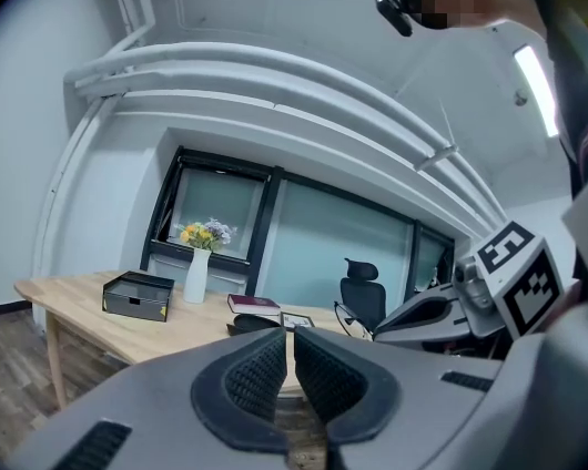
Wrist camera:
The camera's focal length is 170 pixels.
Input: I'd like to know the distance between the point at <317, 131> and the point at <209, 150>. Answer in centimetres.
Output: It comes to 92.1 cm.
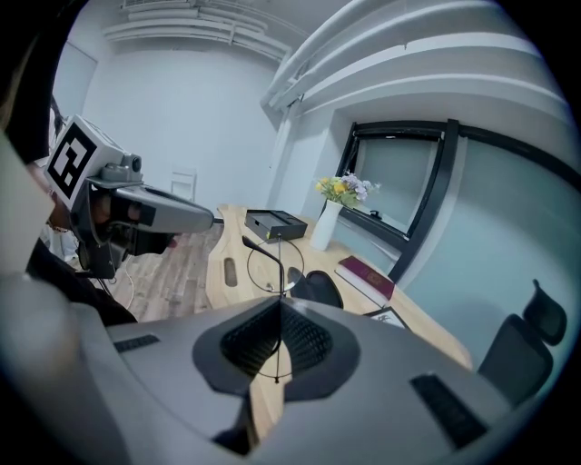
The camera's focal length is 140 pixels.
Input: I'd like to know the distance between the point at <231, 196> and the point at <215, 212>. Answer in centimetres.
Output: It comes to 36.7 cm.
